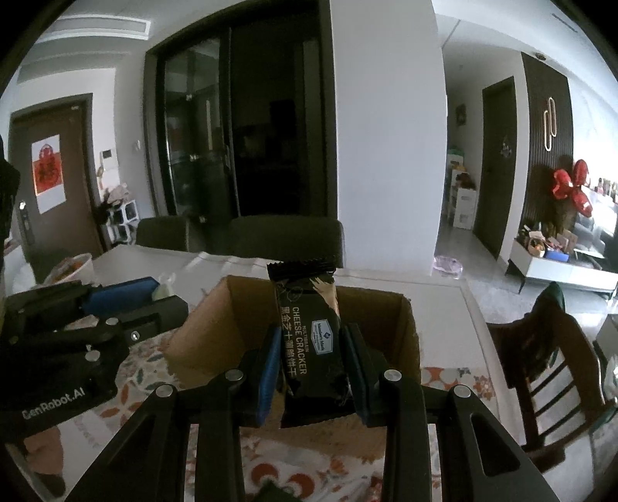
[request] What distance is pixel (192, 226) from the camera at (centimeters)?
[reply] Approximately 182.4 centimeters.
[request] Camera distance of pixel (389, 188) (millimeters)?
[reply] Approximately 1199 millimeters.
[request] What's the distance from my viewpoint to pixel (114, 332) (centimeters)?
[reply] Approximately 7.0 centimeters.
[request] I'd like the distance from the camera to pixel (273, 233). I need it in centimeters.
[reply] Approximately 69.4 centimeters.
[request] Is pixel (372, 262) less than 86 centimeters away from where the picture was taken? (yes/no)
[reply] No.
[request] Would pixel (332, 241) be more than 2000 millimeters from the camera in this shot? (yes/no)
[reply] No.
